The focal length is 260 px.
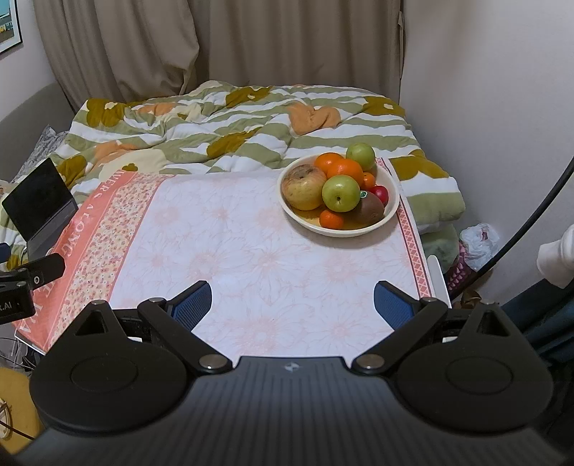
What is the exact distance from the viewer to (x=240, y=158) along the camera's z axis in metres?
0.790

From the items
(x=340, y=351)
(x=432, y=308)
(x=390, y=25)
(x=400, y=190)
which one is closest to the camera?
(x=432, y=308)

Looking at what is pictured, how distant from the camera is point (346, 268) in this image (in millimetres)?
366

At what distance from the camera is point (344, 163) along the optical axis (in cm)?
41.2

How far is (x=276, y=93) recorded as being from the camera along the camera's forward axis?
120.4 centimetres

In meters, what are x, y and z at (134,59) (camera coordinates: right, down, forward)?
(-0.888, -0.914, 1.123)

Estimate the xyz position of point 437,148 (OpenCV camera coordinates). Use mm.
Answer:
(638, -312, 1011)

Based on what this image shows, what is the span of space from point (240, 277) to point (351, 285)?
0.153 metres

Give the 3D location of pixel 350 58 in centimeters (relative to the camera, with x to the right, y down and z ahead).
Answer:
(34.7, -94.5, 133.5)

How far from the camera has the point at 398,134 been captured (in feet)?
3.005

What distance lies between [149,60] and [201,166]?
0.930m

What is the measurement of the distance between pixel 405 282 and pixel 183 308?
1.041ft

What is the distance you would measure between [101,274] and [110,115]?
1.012m

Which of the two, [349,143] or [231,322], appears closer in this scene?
[231,322]

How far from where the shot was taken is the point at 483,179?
2.383ft

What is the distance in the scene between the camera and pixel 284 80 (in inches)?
56.28

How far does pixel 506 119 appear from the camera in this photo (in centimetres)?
55.7

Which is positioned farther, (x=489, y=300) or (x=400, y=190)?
(x=489, y=300)

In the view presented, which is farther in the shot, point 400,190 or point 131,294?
point 400,190

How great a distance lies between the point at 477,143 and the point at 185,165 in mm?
1015

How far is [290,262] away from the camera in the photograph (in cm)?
37.8

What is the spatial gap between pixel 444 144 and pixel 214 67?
1.276 meters

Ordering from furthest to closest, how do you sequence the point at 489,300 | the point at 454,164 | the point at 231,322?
the point at 454,164 > the point at 489,300 > the point at 231,322
